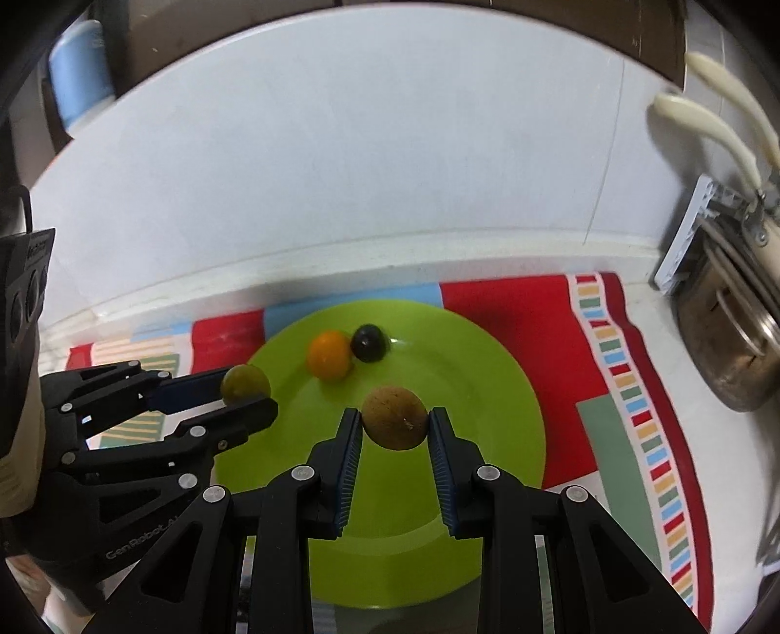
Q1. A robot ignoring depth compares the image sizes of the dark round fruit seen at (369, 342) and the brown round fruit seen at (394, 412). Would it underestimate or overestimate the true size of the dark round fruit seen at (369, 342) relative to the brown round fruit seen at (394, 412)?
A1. underestimate

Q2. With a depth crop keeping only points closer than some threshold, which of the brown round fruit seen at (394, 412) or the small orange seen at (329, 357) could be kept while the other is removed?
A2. the brown round fruit

